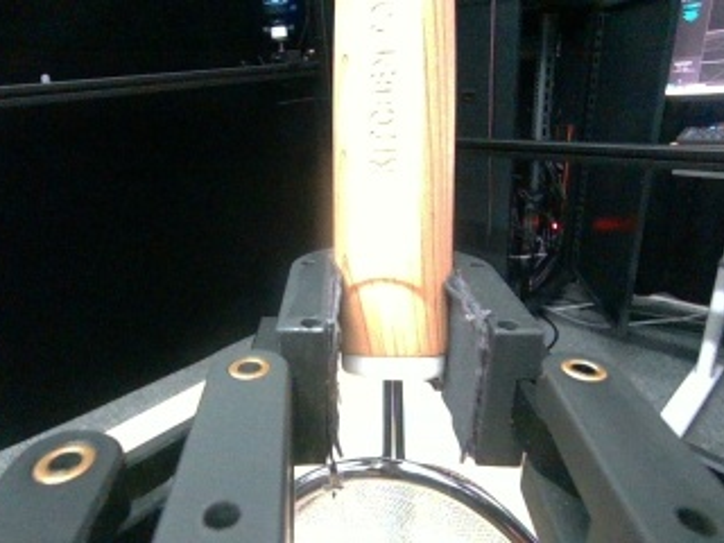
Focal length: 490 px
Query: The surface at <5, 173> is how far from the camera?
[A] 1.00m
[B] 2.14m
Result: A
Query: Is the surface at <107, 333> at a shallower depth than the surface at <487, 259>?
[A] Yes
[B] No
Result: A
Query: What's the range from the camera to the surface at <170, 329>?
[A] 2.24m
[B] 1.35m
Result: B
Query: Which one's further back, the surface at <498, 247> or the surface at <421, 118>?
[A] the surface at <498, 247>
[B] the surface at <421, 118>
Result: A
